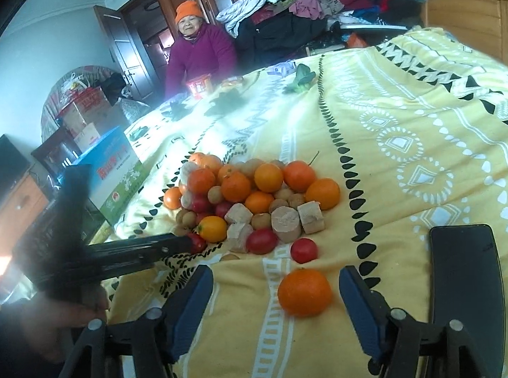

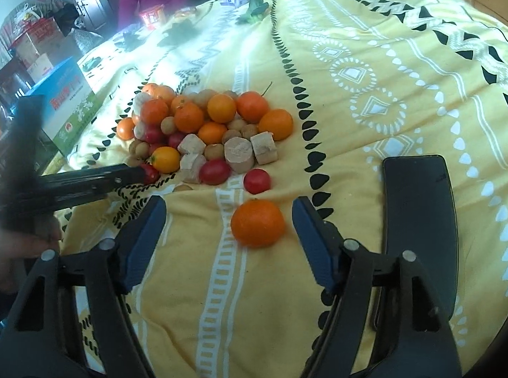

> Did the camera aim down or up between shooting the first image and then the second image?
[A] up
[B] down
[B]
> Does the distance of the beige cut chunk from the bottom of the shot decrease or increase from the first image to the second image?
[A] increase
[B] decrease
[A]
